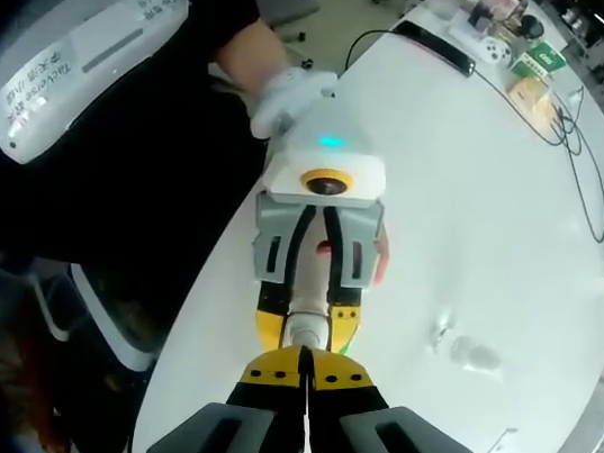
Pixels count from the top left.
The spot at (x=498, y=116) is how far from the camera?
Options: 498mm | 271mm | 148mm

271mm

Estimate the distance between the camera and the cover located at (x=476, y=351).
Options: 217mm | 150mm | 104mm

150mm

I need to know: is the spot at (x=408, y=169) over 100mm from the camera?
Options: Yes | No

Yes

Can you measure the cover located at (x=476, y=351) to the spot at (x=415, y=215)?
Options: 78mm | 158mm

158mm

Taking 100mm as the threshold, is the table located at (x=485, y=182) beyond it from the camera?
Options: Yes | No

Yes

